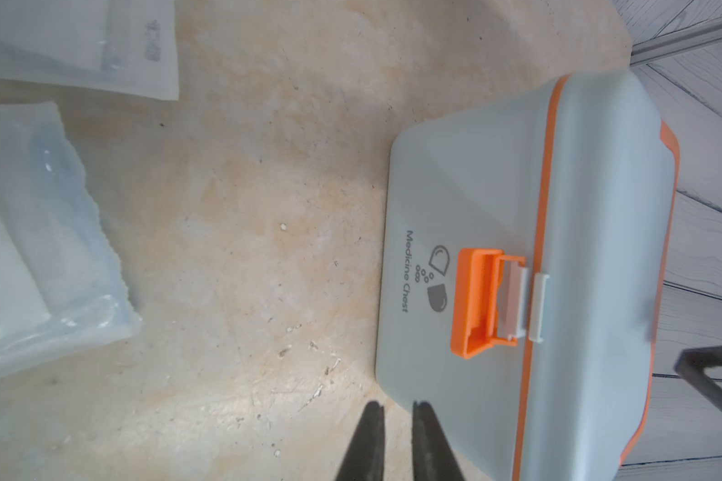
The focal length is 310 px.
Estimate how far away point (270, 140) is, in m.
0.18
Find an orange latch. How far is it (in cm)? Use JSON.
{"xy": [481, 263], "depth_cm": 14.3}
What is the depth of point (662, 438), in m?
0.61
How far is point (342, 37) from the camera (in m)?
0.21
